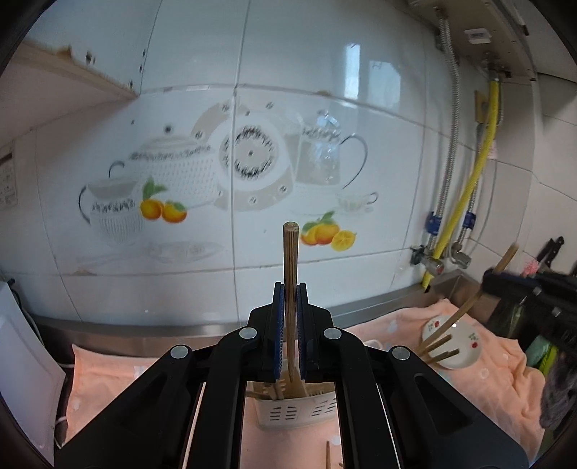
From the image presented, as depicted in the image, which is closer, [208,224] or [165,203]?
[165,203]

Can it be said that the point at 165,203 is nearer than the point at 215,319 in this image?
Yes

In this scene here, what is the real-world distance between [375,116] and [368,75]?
0.219 ft

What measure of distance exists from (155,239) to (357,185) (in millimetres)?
304

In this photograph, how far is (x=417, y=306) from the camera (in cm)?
48.5

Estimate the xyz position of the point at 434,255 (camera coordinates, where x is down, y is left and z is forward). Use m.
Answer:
(0.054, -0.351, 0.458)

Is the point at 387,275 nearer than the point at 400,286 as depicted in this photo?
Yes

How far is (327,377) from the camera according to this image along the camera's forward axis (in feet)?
0.218

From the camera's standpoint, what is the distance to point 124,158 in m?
0.207

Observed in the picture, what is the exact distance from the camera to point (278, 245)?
324 millimetres

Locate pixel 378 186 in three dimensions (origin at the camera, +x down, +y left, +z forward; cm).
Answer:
(-7.6, -14.4, 33.8)

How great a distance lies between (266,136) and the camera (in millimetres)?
257

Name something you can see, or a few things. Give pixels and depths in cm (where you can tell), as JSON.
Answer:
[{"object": "white slotted holder", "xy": [288, 414], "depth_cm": 23.2}, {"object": "peach towel", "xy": [486, 378]}, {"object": "small white dish", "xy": [465, 342], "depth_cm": 38.7}]

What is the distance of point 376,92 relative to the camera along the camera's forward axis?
273mm

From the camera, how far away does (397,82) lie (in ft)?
0.900

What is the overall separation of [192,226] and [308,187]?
16.7cm

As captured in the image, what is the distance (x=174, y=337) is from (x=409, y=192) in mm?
485

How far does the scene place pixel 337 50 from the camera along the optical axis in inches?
9.12
